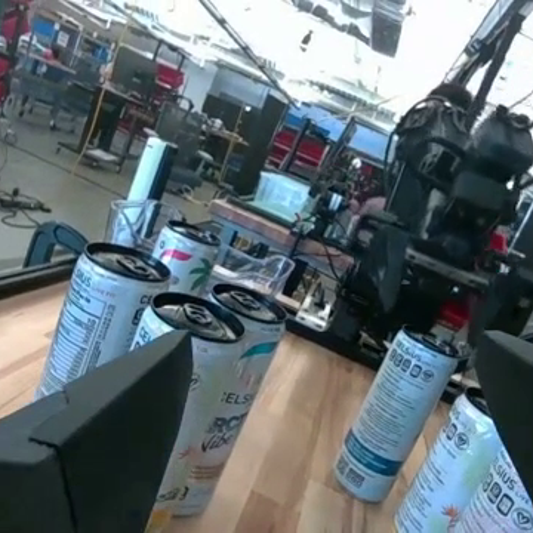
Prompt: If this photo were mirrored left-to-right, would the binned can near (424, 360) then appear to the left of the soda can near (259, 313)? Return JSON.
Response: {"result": "yes"}

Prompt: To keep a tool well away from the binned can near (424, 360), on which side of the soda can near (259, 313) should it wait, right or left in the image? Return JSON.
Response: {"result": "left"}

